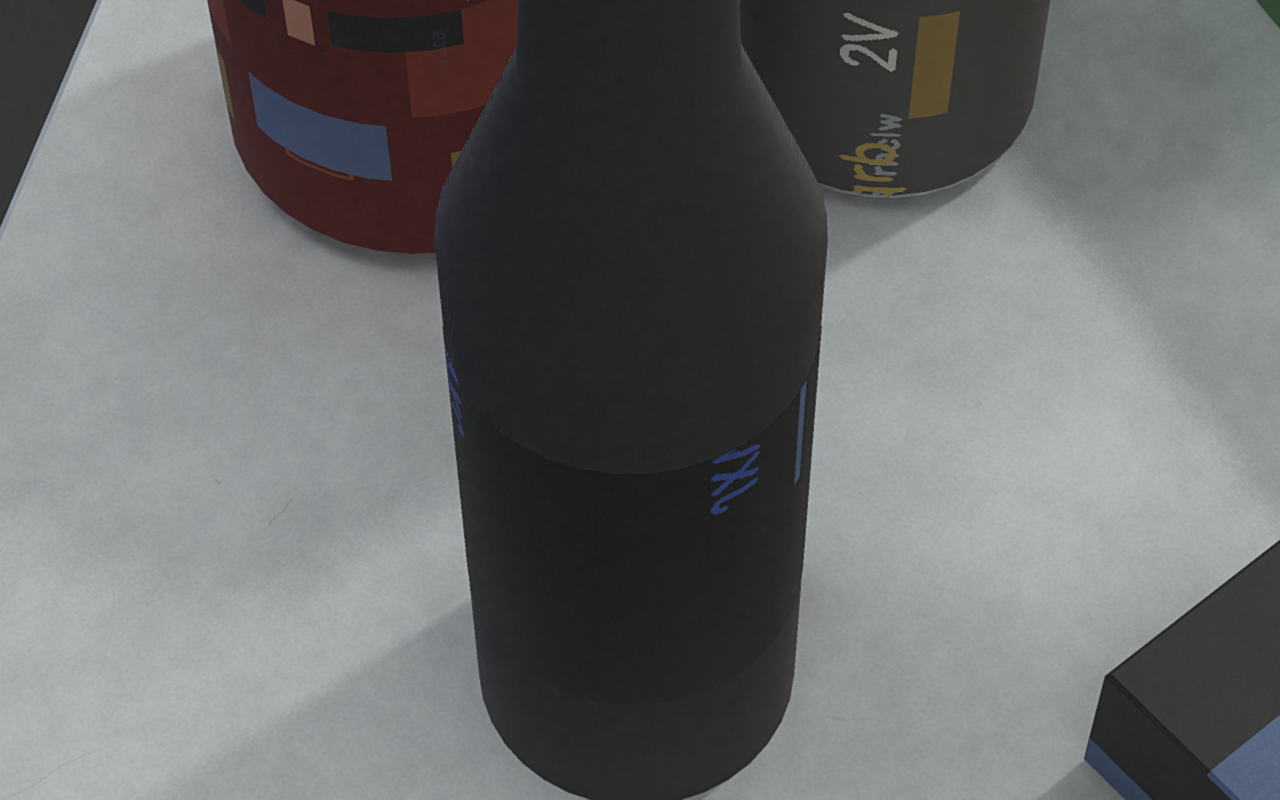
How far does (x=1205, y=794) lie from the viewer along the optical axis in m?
0.535

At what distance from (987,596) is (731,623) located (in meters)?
0.088

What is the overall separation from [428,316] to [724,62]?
0.702ft

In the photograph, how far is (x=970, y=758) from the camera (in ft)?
1.867

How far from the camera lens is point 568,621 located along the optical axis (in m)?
0.510

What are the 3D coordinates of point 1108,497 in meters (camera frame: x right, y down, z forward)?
(0.092, 0.019, 0.600)

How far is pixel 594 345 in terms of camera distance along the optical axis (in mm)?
445

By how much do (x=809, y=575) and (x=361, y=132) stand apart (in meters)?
0.122

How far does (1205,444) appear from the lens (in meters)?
0.607

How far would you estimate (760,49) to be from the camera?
61.9 cm

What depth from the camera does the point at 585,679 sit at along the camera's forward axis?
52.6cm

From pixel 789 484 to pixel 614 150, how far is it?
92 mm

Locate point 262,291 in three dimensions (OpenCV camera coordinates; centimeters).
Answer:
(-7.8, -2.2, 62.9)

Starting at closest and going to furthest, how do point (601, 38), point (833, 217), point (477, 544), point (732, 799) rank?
point (601, 38), point (477, 544), point (732, 799), point (833, 217)

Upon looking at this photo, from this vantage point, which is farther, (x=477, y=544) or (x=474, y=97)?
(x=474, y=97)

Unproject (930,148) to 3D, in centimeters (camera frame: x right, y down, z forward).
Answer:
(5.9, -5.1, 62.4)

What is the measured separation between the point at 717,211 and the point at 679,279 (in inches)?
0.45

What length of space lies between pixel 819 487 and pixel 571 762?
8.3 cm

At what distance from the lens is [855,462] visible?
0.605m

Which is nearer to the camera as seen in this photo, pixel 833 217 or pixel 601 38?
pixel 601 38

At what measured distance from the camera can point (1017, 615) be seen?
1.922 feet

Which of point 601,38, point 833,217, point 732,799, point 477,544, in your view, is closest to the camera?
point 601,38

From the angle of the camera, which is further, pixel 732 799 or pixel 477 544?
pixel 732 799
